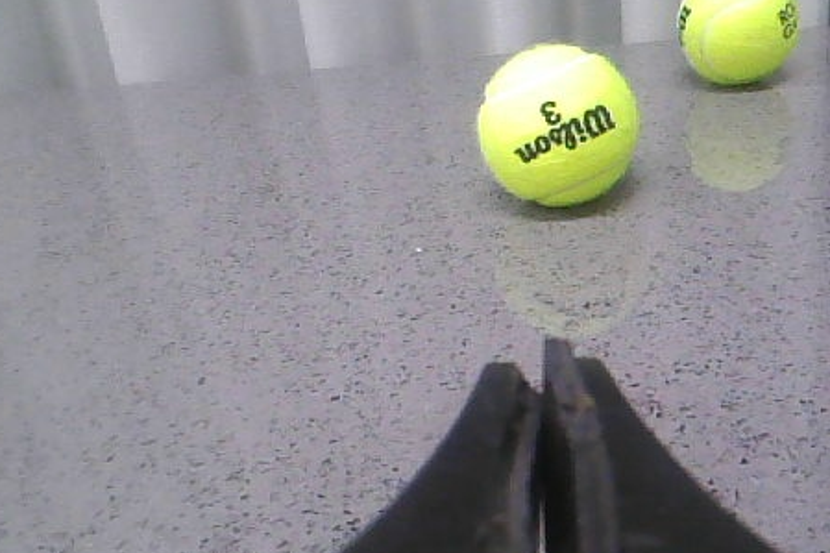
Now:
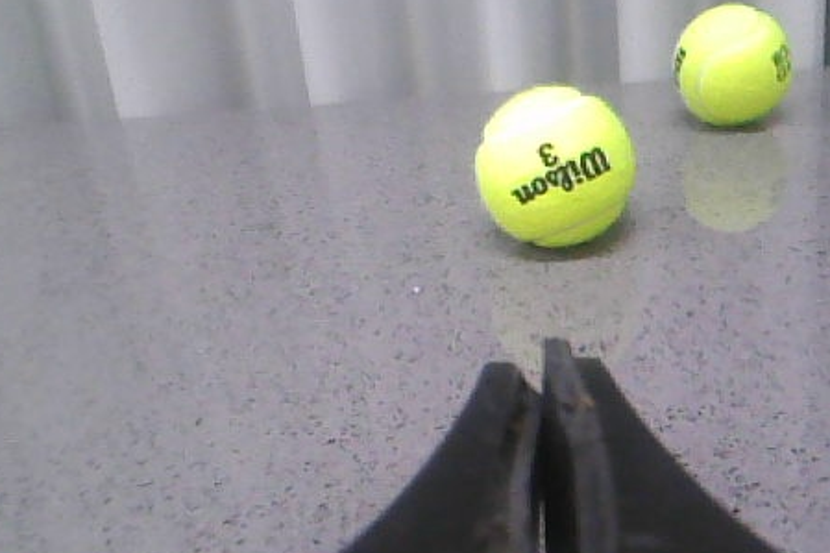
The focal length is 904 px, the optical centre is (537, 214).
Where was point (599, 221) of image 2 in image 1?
[603, 179]
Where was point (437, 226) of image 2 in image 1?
[439, 187]
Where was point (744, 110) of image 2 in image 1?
[748, 68]
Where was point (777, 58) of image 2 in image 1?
[783, 15]
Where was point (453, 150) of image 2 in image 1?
[455, 113]
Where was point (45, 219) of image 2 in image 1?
[44, 185]
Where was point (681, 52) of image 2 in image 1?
[685, 11]
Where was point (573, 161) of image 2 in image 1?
[577, 119]
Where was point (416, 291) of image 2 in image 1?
[419, 251]
